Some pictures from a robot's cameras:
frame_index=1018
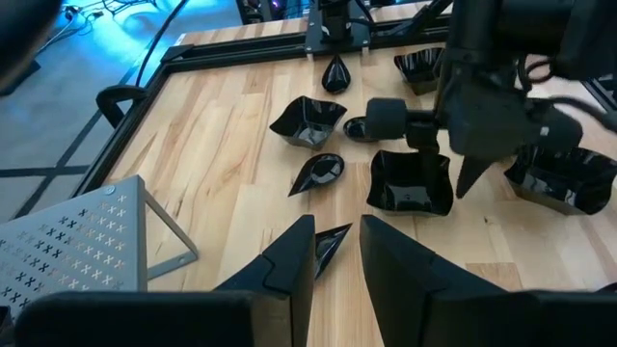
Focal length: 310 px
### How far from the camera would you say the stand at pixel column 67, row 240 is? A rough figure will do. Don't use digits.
nine inches

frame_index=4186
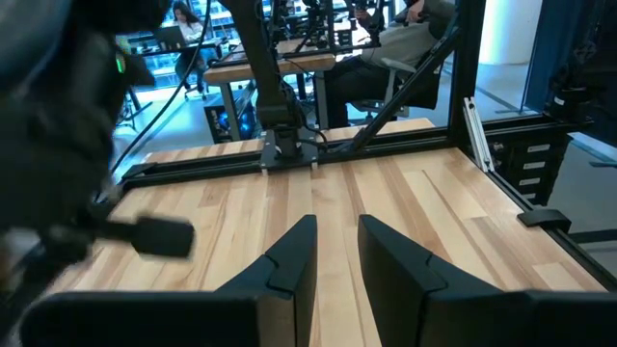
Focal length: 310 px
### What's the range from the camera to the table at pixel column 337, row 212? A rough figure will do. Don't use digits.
twenty-one inches

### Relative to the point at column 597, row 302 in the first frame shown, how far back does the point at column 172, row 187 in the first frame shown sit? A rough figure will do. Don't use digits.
sixteen inches

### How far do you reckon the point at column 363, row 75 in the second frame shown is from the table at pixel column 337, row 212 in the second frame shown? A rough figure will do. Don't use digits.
seventy-one inches

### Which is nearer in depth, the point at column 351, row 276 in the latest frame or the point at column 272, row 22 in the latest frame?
the point at column 351, row 276 in the latest frame

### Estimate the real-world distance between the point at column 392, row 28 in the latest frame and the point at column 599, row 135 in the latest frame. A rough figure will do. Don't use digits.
sixty-seven inches

